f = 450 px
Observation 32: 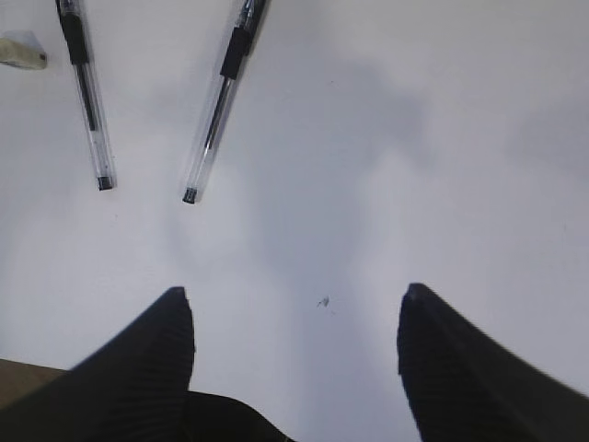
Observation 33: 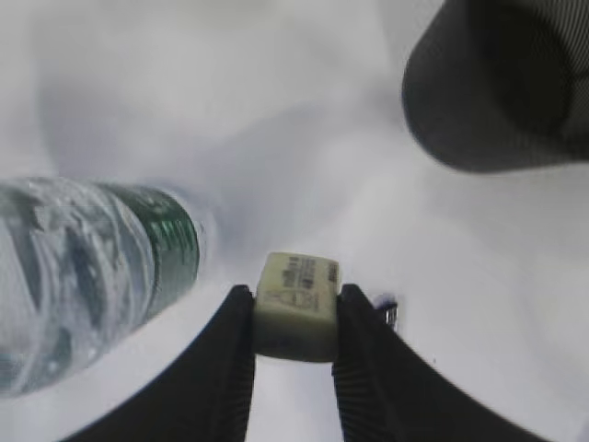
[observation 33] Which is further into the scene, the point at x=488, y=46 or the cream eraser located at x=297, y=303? It would be the point at x=488, y=46.
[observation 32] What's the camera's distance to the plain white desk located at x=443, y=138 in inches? About 10.6 in from the camera.
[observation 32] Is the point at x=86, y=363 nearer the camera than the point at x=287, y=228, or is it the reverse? The point at x=86, y=363 sits closer.
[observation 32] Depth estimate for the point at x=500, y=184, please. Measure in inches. The depth is 10.5 in.
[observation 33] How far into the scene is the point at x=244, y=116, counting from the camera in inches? Looks like 9.1 in.
